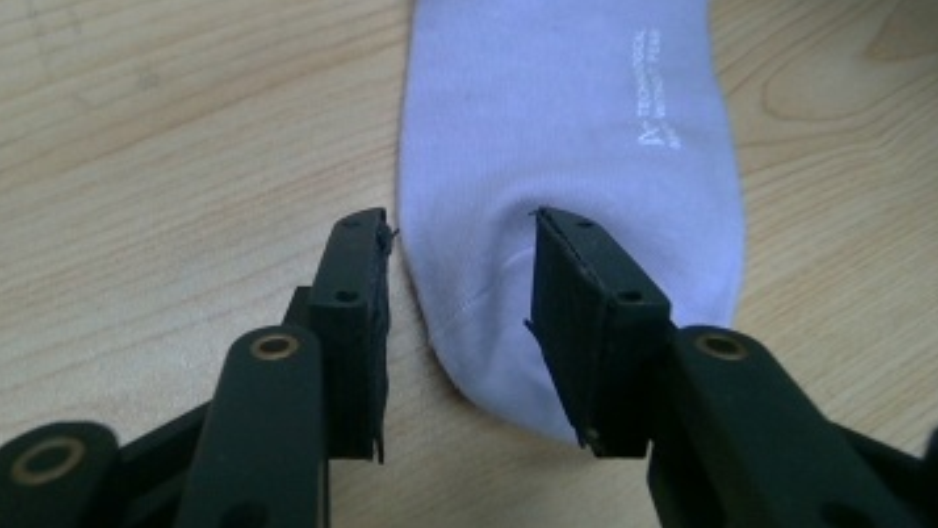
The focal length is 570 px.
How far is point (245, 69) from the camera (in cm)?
14.2
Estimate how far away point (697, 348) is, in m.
0.068
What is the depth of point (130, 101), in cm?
13.5
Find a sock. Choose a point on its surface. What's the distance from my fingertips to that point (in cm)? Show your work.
Where the fingertips would meet: at (450, 261), depth ~ 11.4 cm
Sock: at (566, 116), depth ~ 14.0 cm
Forward = object depth - fingertip depth = 14.0 - 11.4 = 2.6 cm
Right of the fingertips ~ 3.1 cm
Down from the fingertips ~ -3.4 cm
Total distance = sqrt(forward**2 + right**2 + down**2) = sqrt(2.6**2 + 3.1**2 + (-3.4)**2) = 5.3 cm
